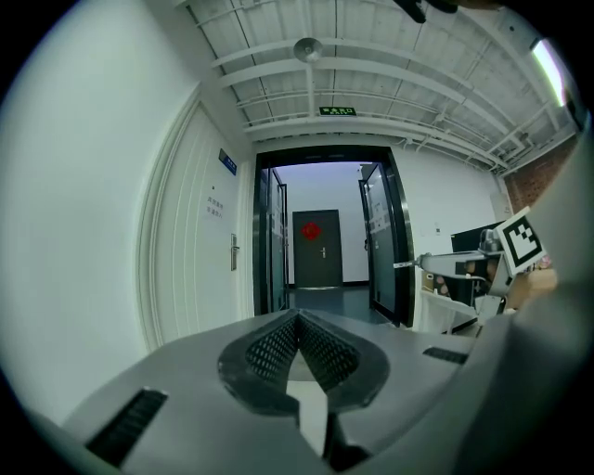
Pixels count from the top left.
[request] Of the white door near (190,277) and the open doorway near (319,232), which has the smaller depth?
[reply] the white door
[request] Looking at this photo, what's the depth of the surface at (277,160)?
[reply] Looks like 6.3 feet.
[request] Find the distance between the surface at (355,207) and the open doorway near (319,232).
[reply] approx 4.6 feet
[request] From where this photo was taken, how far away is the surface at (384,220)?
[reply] Roughly 5.6 feet.
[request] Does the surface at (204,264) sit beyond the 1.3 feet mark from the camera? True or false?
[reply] true
